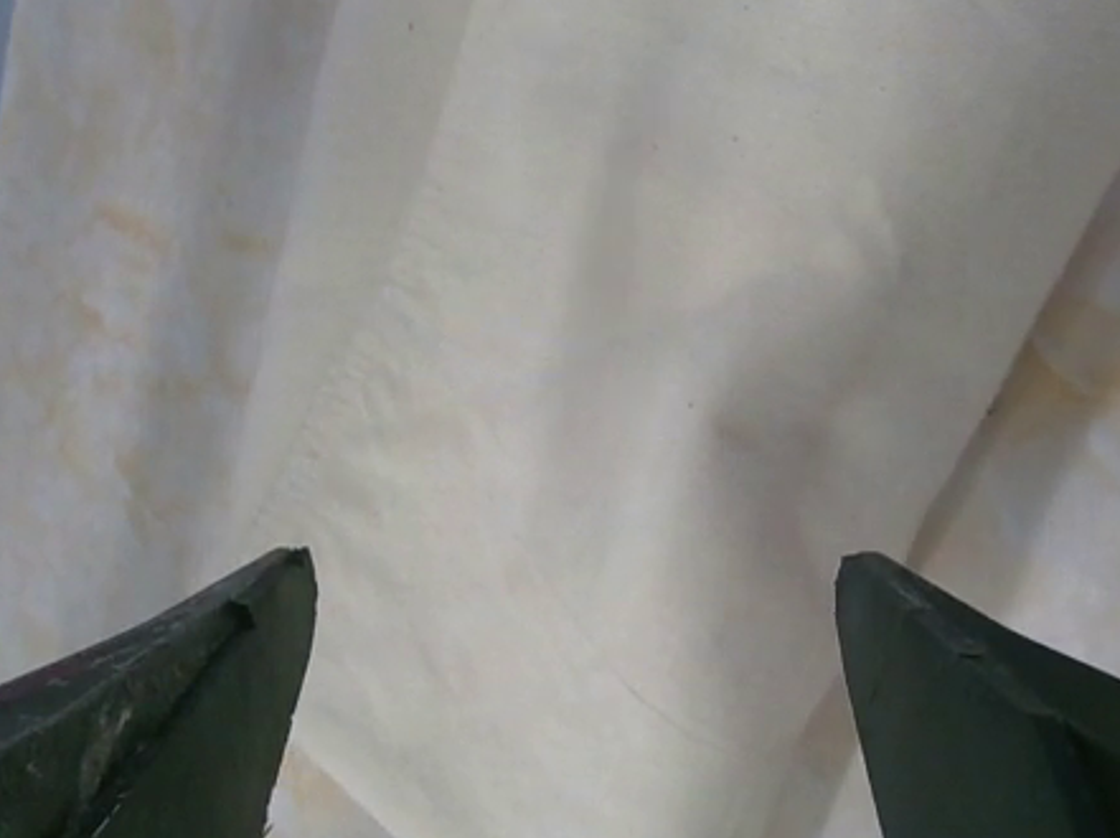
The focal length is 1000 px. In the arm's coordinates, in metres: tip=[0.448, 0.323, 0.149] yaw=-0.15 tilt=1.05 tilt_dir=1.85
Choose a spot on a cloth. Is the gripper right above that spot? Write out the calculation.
Cloth: at (643, 252)
Where the gripper would land: (777, 538)
Gap right in the image ≈ -0.026 m
Gap up in the image ≈ 0.060 m
Image right, in the arm's axes = (cos(yaw), sin(yaw)) = (cos(-0.15), sin(-0.15)) = (0.989, -0.149)
Image up, in the arm's axes = (-sin(yaw), cos(yaw)) = (0.149, 0.989)
Move = gap right × image right + gap up × image up = -0.026 × (0.989, -0.149) + 0.060 × (0.149, 0.989) = (-0.017, 0.063) m
Goal = tip + move = (0.448, 0.323) + (-0.017, 0.063) = (0.431, 0.386) m
Distance to move = √((-0.017)² + 0.063²) = 0.065 m
Lined up (within 0.02 m)? 0.065 ≥ 0.02, so no
